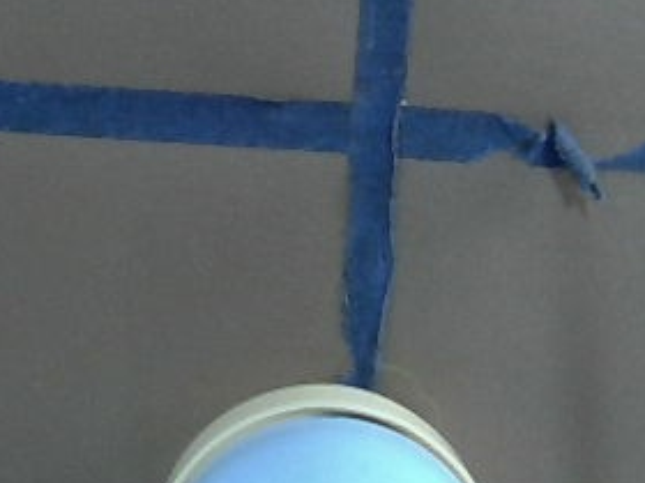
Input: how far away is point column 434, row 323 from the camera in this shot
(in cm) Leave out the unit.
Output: 20.9
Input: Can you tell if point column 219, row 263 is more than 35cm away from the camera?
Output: No.
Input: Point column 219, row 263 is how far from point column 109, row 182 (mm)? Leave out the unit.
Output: 26
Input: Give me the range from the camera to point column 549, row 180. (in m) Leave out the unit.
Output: 0.209
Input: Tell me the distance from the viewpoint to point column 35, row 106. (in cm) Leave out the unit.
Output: 20.1
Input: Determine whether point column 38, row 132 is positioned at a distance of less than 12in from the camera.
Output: Yes.
